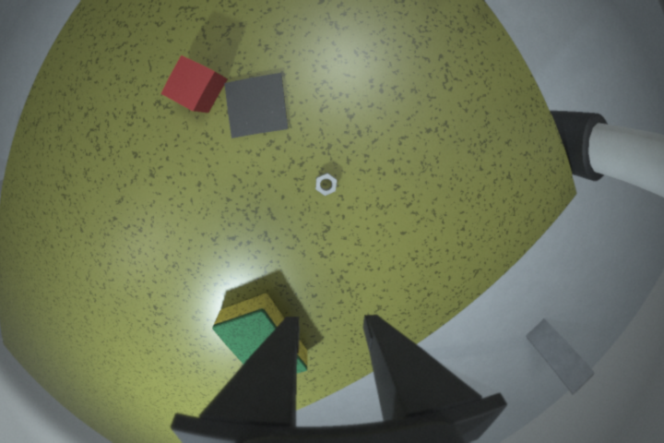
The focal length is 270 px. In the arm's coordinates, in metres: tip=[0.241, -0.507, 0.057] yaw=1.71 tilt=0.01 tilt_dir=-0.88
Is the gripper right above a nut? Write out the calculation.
Nut: at (328, 189)
Spot straight below the gripper: (320, 221)
Offset right in the picture ≈ 0.006 m
Offset up in the picture ≈ 0.031 m
Picture right, in the arm's axes = (cos(yaw), sin(yaw)) = (cos(1.71), sin(1.71)) = (-0.139, 0.990)
Picture up, in the arm's axes = (-sin(yaw), cos(yaw)) = (-0.990, -0.139)
Move = offset right · picture right + offset up · picture up = 0.006 · (-0.139, 0.990) + 0.031 · (-0.990, -0.139) = (-0.032, 0.002) m
Goal = tip + move = (0.241, -0.507) + (-0.032, 0.002) = (0.209, -0.505) m
Length of the move = √((-0.032)² + 0.002²) = 0.032 m
Lined up (within 0.02 m)? 0.032 ≥ 0.02, so no
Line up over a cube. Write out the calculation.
Cube: at (194, 85)
Spot straight below the gripper: (320, 221)
Offset right in the picture ≈ -0.094 m
Offset up in the picture ≈ 0.117 m
Picture right, in the arm's axes = (cos(yaw), sin(yaw)) = (cos(1.71), sin(1.71)) = (-0.139, 0.990)
Picture up, in the arm's axes = (-sin(yaw), cos(yaw)) = (-0.990, -0.139)
Move = offset right · picture right + offset up · picture up = -0.094 · (-0.139, 0.990) + 0.117 · (-0.990, -0.139) = (-0.103, -0.109) m
Goal = tip + move = (0.241, -0.507) + (-0.103, -0.109) = (0.138, -0.616) m
Length of the move = √((-0.103)² + (-0.109)²) = 0.150 m
Already lined up (within 0.02 m)? 0.150 ≥ 0.02, so no
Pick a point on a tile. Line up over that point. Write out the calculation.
Tile: at (256, 105)
Spot straight below the gripper: (320, 221)
Offset right in the picture ≈ -0.051 m
Offset up in the picture ≈ 0.101 m
Picture right, in the arm's axes = (cos(yaw), sin(yaw)) = (cos(1.71), sin(1.71)) = (-0.139, 0.990)
Picture up, in the arm's axes = (-sin(yaw), cos(yaw)) = (-0.990, -0.139)
Move = offset right · picture right + offset up · picture up = -0.051 · (-0.139, 0.990) + 0.101 · (-0.990, -0.139) = (-0.093, -0.065) m
Goal = tip + move = (0.241, -0.507) + (-0.093, -0.065) = (0.148, -0.572) m
Length of the move = √((-0.093)² + (-0.065)²) = 0.113 m
Already lined up (within 0.02 m)? 0.113 ≥ 0.02, so no
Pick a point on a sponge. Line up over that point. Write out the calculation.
Sponge: at (252, 328)
Spot straight below the gripper: (320, 221)
Offset right in the picture ≈ -0.065 m
Offset up in the picture ≈ -0.096 m
Picture right, in the arm's axes = (cos(yaw), sin(yaw)) = (cos(1.71), sin(1.71)) = (-0.139, 0.990)
Picture up, in the arm's axes = (-sin(yaw), cos(yaw)) = (-0.990, -0.139)
Move = offset right · picture right + offset up · picture up = -0.065 · (-0.139, 0.990) + (-0.096) · (-0.990, -0.139) = (0.104, -0.051) m
Goal = tip + move = (0.241, -0.507) + (0.104, -0.051) = (0.345, -0.558) m
Length of the move = √(0.104² + (-0.051)²) = 0.116 m
Already lined up (within 0.02 m)? 0.116 ≥ 0.02, so no
